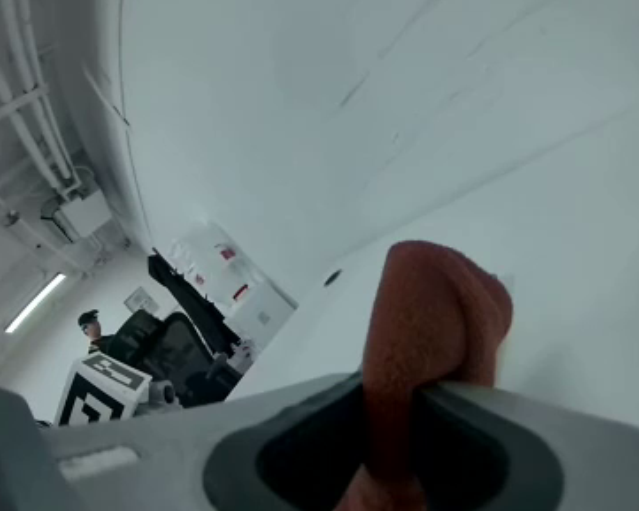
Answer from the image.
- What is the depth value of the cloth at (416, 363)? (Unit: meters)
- 0.092 meters.
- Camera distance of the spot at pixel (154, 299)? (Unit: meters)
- 5.678 meters.
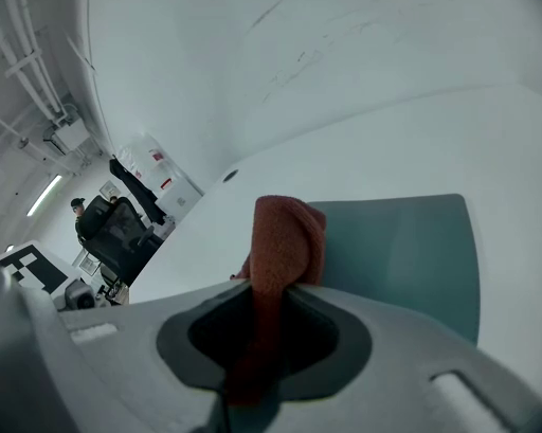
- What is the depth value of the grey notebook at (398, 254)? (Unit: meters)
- 0.097 meters.
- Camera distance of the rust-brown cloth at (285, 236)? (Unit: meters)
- 0.103 meters.
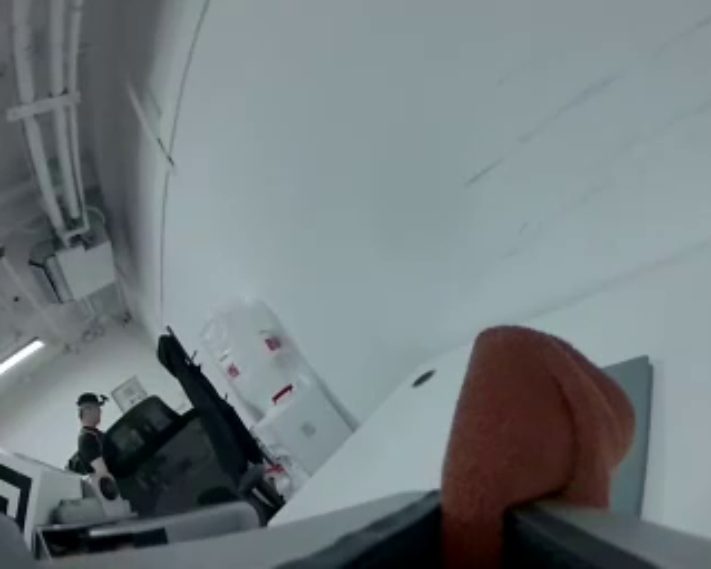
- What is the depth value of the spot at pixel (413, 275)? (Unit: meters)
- 0.866 meters.
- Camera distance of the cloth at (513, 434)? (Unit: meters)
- 0.084 meters.
